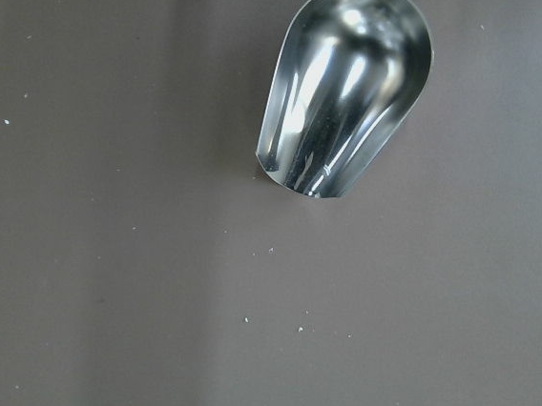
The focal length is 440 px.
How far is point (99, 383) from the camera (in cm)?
32.4
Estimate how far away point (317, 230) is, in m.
0.328
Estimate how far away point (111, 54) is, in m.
0.321
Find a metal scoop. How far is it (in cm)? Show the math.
Position in the image: (346, 85)
Opposite edges: (280, 50), (423, 89)
Span in pixels = √((423 - 280)² + (89 - 50)²) = 148 px
Physical span ≈ 9.7 cm
Depth = focal length · physical span / span in pixels = 440 · 9.7 / 148 = 28.8 cm
